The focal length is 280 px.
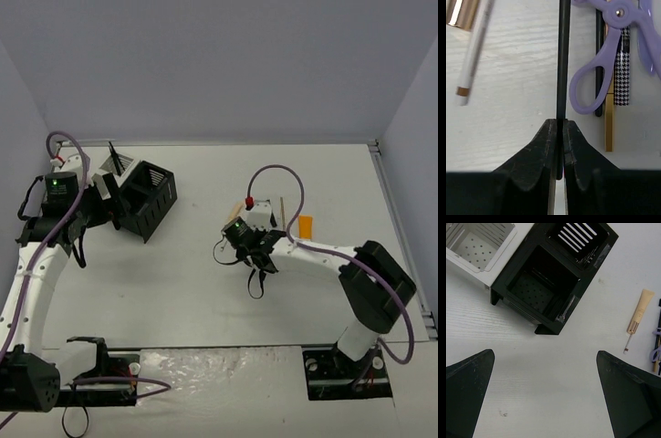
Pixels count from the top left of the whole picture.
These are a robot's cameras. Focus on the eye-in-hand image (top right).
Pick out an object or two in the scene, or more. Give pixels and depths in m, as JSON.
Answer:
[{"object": "lilac eyelash curler", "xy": [646, 28], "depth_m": 0.176}, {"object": "white pencil", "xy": [484, 17], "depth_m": 0.188}, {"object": "gold cap", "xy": [463, 5], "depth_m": 0.178}, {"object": "thin black pencil", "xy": [564, 23], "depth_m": 0.138}, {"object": "houndstooth-patterned pencil", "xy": [622, 76], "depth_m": 0.181}]

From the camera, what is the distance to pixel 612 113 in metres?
0.18

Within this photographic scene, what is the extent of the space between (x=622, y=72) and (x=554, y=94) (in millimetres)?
48

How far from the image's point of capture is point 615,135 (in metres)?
0.19

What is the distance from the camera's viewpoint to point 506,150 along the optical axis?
0.20m

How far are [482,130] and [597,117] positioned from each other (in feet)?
0.27

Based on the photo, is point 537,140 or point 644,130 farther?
point 644,130

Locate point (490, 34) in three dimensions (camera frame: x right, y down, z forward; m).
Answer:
(-0.043, -0.050, 0.192)

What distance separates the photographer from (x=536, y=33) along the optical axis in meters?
0.19

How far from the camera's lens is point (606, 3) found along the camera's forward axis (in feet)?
0.57

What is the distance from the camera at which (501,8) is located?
0.619 ft

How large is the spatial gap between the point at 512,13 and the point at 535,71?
42 mm

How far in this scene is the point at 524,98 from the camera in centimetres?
19.6

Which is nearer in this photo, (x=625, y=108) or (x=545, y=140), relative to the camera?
(x=545, y=140)

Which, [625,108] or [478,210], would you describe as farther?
[625,108]

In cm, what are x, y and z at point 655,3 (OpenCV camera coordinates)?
(6.7, -6.8, 17.8)

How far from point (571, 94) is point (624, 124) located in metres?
0.04

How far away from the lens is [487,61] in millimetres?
195
